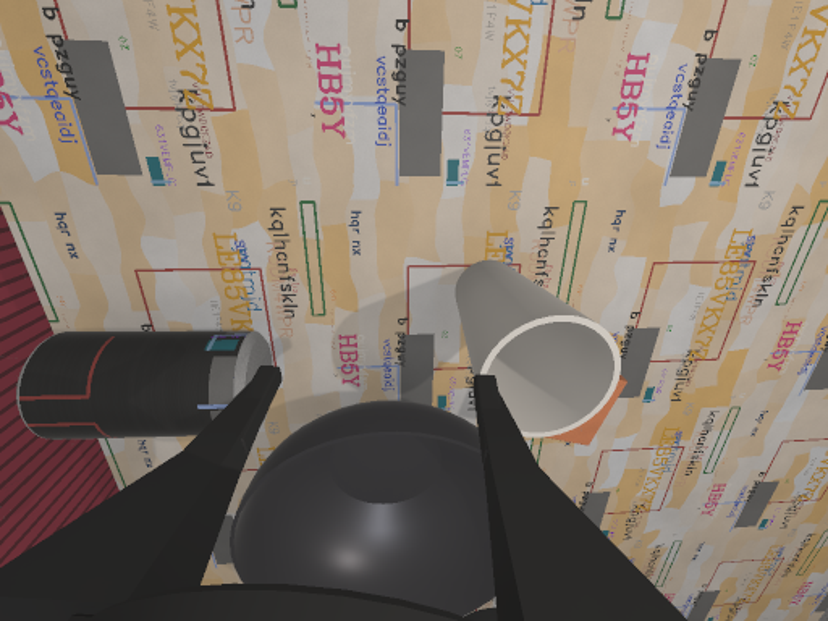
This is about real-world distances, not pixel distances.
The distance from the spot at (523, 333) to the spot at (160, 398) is 0.22 meters.
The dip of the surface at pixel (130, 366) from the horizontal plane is 51°.
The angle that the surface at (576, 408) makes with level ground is 85°.
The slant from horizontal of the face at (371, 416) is 82°.
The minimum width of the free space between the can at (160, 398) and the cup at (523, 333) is 0.13 meters.
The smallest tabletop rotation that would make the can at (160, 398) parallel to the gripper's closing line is 1°.
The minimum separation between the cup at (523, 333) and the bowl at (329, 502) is 0.04 meters.
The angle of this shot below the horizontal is 66°.
